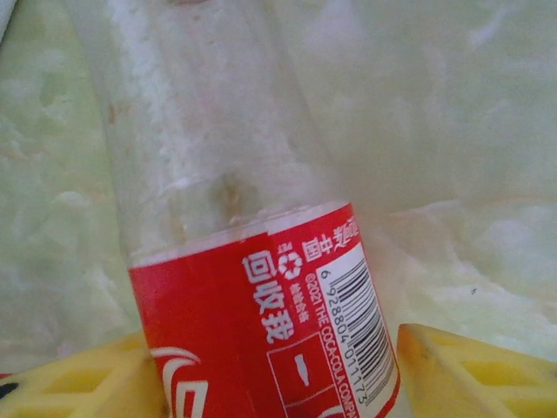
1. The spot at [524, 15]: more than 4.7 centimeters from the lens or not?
yes
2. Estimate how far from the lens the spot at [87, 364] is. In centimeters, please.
around 7.1 centimeters
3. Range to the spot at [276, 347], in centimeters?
around 6.2 centimeters
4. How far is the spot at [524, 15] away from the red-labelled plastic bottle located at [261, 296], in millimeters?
around 124 millimeters
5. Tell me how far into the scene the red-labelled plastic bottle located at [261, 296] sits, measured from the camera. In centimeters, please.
around 6.3 centimeters
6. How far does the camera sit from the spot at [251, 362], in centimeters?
around 6.2 centimeters
